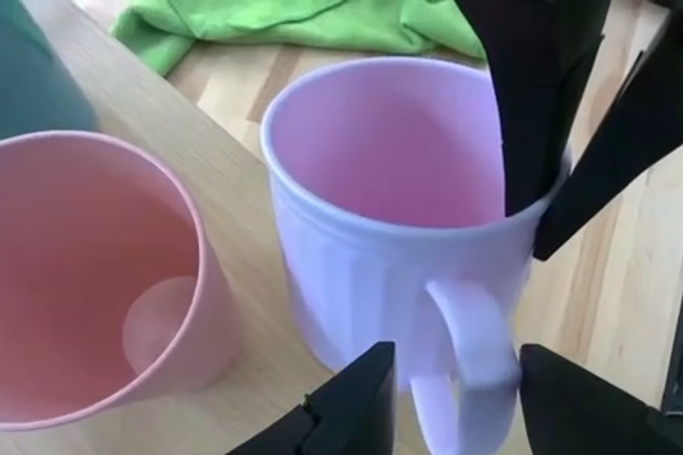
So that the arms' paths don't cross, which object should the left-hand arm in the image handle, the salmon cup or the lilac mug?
The salmon cup.
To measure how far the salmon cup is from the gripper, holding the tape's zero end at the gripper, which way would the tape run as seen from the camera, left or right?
Left.
